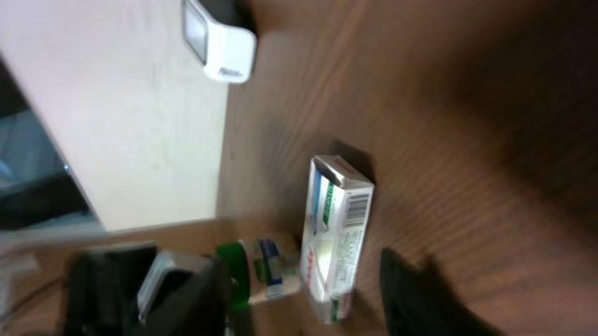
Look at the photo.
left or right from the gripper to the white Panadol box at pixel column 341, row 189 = right
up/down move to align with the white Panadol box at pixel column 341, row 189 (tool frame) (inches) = down by 0.8
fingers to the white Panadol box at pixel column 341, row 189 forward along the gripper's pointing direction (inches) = 3.7
